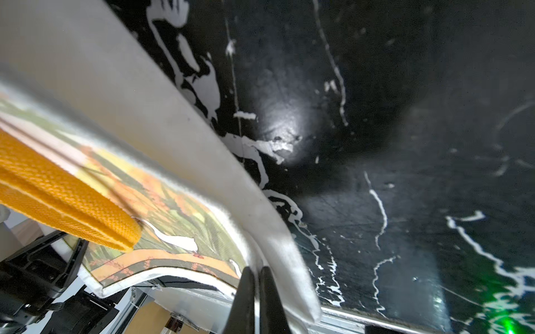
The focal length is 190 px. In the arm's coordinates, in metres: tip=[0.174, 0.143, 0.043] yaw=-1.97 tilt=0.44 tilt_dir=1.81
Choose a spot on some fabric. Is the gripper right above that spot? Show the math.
Fabric: pixel (41, 191)
Going straight down, the gripper lands at: (270, 248)
Error right in the picture ≈ -0.131 m
Error up in the picture ≈ 0.021 m
Picture right, in the arm's axes = (cos(yaw), sin(yaw)) = (cos(-1.97), sin(-1.97)) = (-0.389, -0.921)
Picture up, in the arm's axes = (-sin(yaw), cos(yaw)) = (0.921, -0.389)
Move = error right * picture right + error up * picture up = -0.131 * (-0.389, -0.921) + 0.021 * (0.921, -0.389) = (0.070, 0.112) m
New position = tip + move = (0.174, 0.143) + (0.070, 0.112) = (0.244, 0.255) m
Length of the move = sqrt(0.070^2 + 0.112^2) = 0.132 m
Lined up (within 0.02 m)? 0.132 >= 0.02, so no
